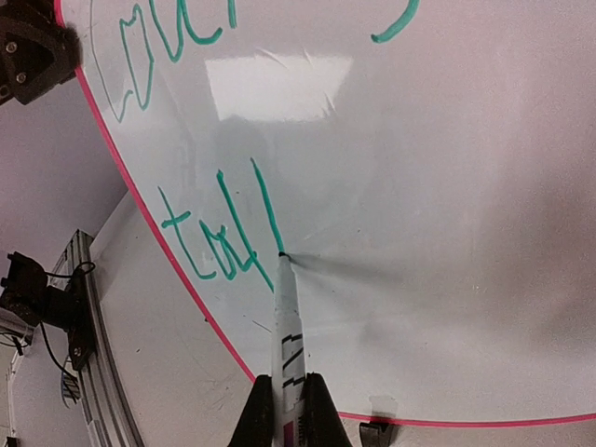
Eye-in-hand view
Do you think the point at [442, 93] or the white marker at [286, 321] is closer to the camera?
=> It's the point at [442, 93].
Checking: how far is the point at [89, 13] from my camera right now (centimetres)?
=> Somewhere near 10.3cm.
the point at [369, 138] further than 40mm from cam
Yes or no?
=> Yes
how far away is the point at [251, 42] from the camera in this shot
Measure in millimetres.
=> That's 91mm.
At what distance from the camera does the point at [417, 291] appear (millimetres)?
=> 111mm.
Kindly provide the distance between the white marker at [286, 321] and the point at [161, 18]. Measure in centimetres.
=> Roughly 11.7cm.
